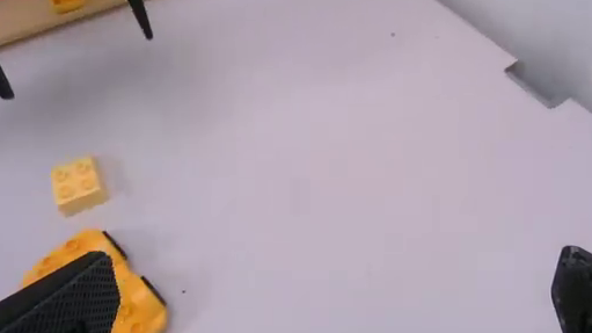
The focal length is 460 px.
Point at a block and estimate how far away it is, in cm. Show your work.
Location: (78, 186)
Edge pixels: (70, 161), (85, 208)
Size in the image = √((85 - 70)² + (208 - 161)²) = 49 px
Real size ≈ 4.0 cm
Distance from the camera = focal length · real size / size in the image = 460 · 4.0 / 49 = 37.6 cm
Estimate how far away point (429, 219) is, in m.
0.366
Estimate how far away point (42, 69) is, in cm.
44.6
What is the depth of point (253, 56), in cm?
47.5
